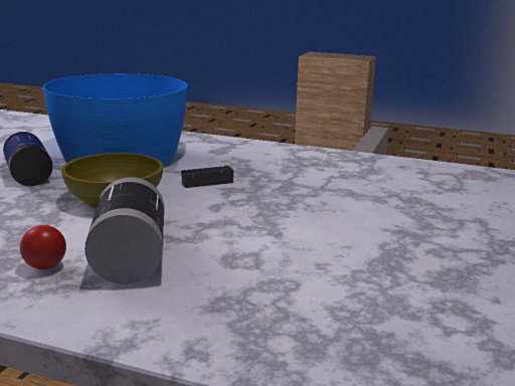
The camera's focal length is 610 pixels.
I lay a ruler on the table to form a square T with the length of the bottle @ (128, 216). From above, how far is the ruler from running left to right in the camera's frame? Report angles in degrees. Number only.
8
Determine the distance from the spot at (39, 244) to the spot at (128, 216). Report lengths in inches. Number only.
3
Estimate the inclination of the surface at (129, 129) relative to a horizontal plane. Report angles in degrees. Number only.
81
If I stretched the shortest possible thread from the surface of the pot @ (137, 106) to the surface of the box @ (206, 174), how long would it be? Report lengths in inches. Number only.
2
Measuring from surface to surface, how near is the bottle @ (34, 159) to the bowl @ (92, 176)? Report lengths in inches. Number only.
2
